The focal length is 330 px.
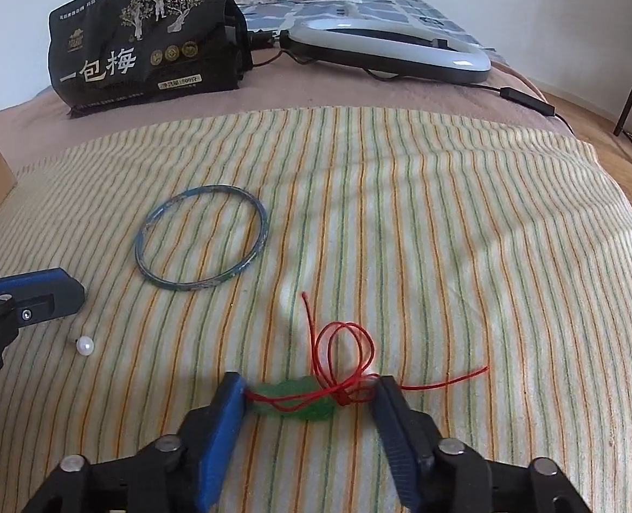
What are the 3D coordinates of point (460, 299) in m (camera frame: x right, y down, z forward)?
(0.064, 0.018, 0.136)

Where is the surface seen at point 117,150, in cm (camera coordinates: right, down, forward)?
(-15.6, -9.0, 22.4)

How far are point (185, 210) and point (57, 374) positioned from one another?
0.11 metres

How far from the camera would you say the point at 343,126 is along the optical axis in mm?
225

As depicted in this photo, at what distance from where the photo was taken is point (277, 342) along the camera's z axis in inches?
4.94

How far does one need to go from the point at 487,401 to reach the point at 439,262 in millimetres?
67

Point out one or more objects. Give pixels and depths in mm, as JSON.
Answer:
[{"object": "striped blanket", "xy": [410, 220], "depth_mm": 164}, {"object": "green pendant", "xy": [296, 401], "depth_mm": 111}]

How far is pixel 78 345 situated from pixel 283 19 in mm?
740

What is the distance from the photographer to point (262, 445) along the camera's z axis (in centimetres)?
10.2

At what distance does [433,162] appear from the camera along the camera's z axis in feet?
0.63

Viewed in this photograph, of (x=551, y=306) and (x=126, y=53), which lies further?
(x=126, y=53)

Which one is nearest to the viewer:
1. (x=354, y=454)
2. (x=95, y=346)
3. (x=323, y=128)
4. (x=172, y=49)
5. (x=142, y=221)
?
(x=354, y=454)

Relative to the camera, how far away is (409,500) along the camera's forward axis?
2.45 inches

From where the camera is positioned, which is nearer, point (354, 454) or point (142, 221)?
point (354, 454)

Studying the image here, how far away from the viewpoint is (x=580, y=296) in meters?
0.14

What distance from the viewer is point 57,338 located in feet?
0.41

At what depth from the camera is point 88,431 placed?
3.89 inches

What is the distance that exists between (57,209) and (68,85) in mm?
208
